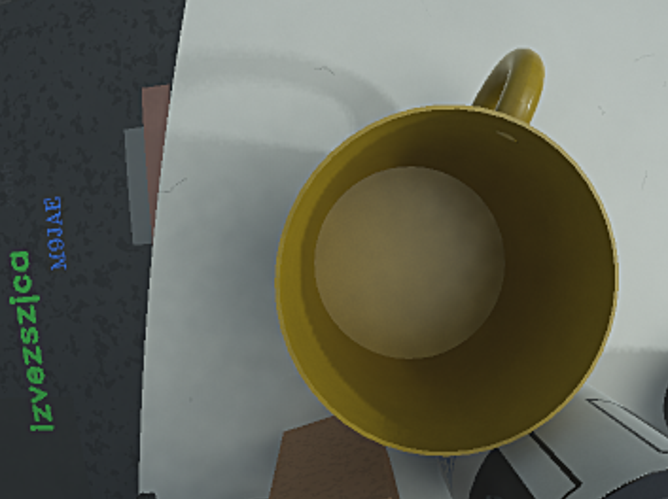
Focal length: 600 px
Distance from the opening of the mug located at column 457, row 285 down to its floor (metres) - 0.078 meters
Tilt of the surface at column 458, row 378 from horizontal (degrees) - 84°
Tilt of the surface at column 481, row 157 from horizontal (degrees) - 85°
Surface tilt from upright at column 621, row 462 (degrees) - 0°
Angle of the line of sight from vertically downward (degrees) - 2°
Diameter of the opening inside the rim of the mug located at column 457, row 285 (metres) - 0.082 meters
